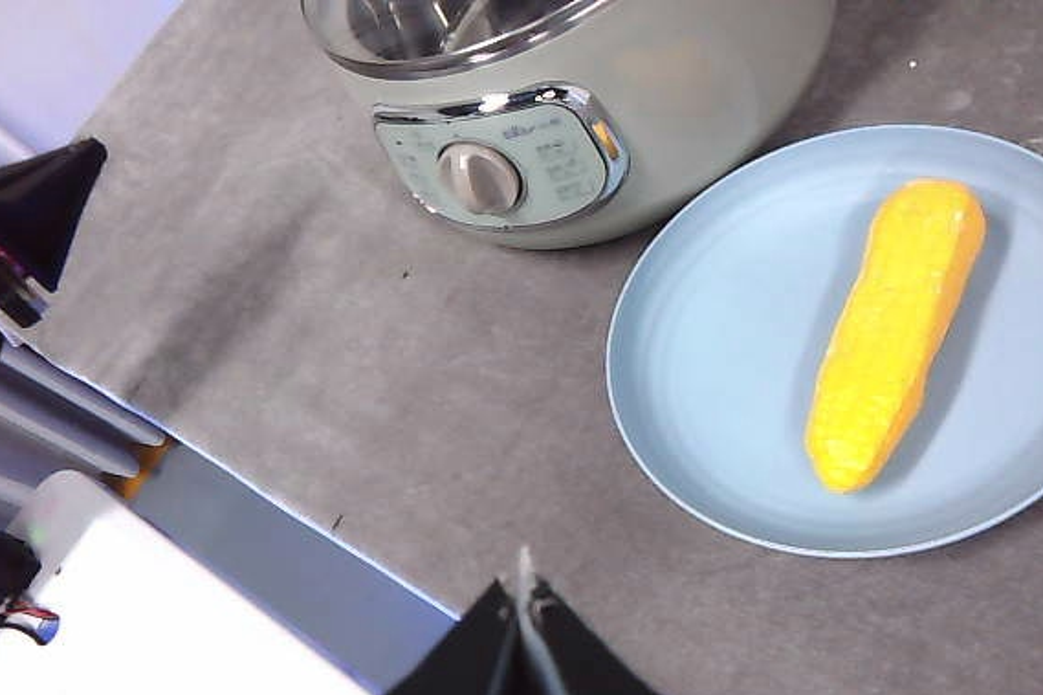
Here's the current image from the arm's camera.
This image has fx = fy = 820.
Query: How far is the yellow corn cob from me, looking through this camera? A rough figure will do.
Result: ~12 inches
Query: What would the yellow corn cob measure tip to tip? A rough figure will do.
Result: ~5 inches
